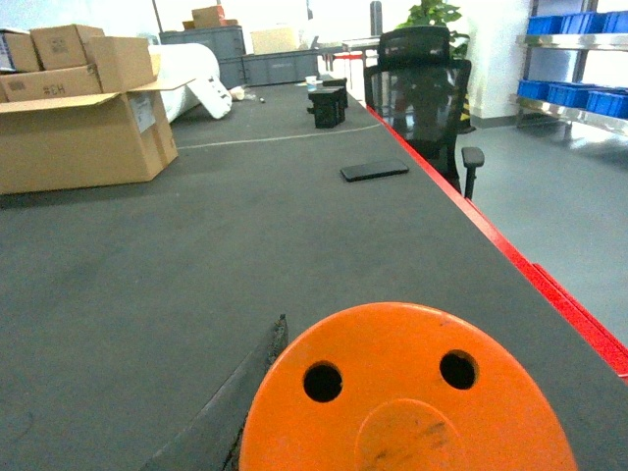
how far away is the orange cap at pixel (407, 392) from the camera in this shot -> 7.6 centimeters
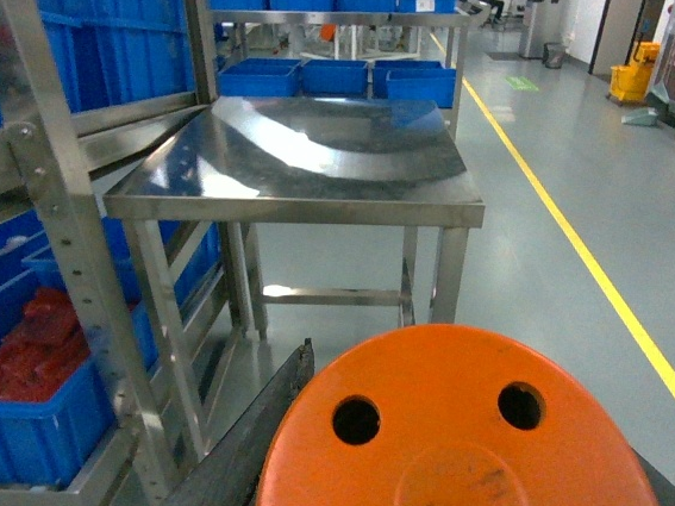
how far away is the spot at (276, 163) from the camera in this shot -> 83.0 centimeters
